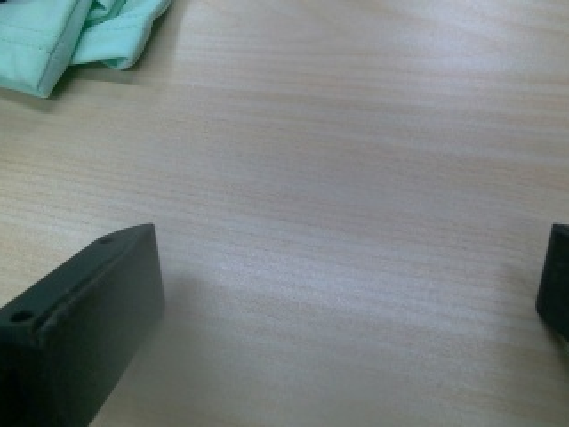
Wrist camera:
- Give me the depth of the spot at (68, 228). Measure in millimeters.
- Approximately 111 mm.
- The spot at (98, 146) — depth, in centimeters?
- Approximately 12.3 cm.
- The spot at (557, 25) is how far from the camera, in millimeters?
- Approximately 134 mm.
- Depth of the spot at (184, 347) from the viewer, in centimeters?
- Approximately 9.4 cm.
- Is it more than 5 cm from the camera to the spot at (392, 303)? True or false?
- True.
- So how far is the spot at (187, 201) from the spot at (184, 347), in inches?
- Approximately 1.6 in.
